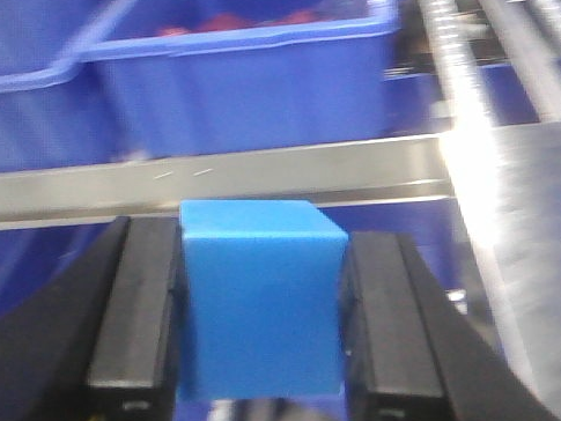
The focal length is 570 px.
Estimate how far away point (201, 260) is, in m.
0.114
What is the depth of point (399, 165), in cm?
69.6
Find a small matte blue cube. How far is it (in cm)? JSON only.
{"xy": [261, 295], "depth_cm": 11.7}
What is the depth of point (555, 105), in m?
0.653
